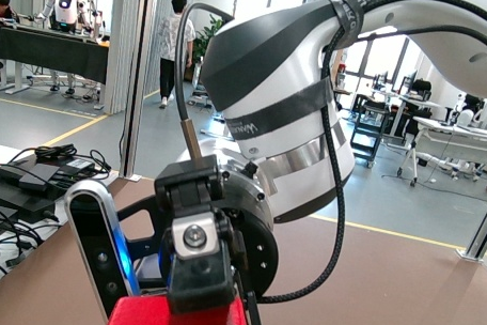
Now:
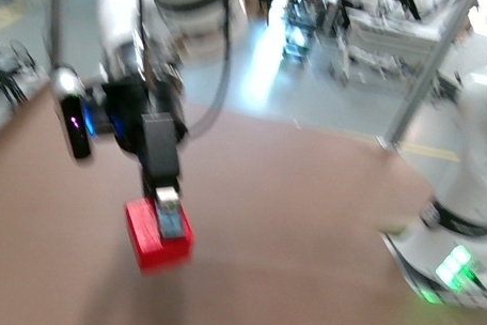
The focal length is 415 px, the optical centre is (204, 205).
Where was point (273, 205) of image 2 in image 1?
[338, 319]
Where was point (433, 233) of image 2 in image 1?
out of view
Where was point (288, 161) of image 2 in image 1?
[355, 269]
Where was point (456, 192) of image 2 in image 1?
out of view
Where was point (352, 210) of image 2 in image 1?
out of view
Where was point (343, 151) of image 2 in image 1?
[416, 260]
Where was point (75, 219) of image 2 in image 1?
hidden
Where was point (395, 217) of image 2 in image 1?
out of view
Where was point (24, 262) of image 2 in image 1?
out of view
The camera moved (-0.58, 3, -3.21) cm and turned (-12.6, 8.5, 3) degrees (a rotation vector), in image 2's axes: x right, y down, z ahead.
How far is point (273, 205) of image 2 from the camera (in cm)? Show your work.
In image 1: (338, 319)
Lens distortion: small
Corrected for the turn = (338, 319) rotated by (12.6, -8.5, -3) degrees = (272, 218)
Shift in y = 218 - 205 = 13 px
Pixels from centre = 218 - 205 = 13 px
Depth = (focal length * move down - pixels from centre * move ahead) / shift = (415 * 3 - 13 * (-3.21)) / 13 = (1245 - (-41.73)) / 13 = 1286.73 / 13 = 99.0 cm
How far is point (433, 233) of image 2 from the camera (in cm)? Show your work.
In image 1: out of view, so can't triangulate
Estimated depth ≈ 87.1 cm
